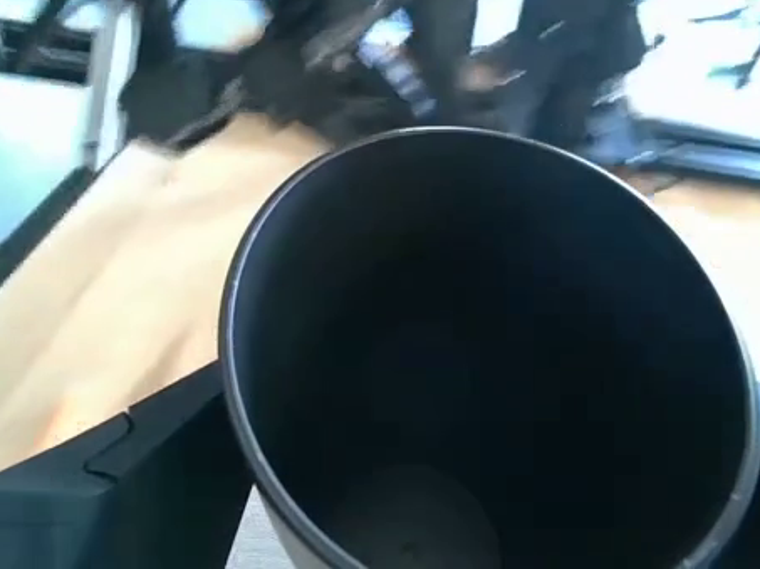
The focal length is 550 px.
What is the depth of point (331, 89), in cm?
20.6
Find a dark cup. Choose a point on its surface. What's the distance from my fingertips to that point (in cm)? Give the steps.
Where the fingertips would meet: at (460, 362), depth ≈ 10.9 cm
Dark cup: at (492, 351), depth ≈ 12.9 cm
Ahead = object depth − fingertip depth = 12.9 − 10.9 = 2.0 cm
Right of the fingertips ≈ 1.0 cm
Down from the fingertips ≈ 0.1 cm
Straight-line distance = √(ahead² + right² + down²) = √(2.0² + 1.0² + 0.1²) = 2.2 cm
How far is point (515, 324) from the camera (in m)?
0.122
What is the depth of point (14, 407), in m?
0.278
